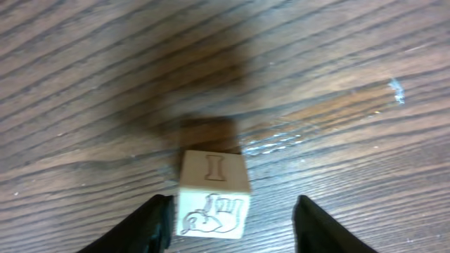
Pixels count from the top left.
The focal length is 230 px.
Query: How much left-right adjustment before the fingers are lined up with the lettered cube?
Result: 0.4 centimetres to the left
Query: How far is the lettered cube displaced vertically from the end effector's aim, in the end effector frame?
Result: 0.7 centimetres up
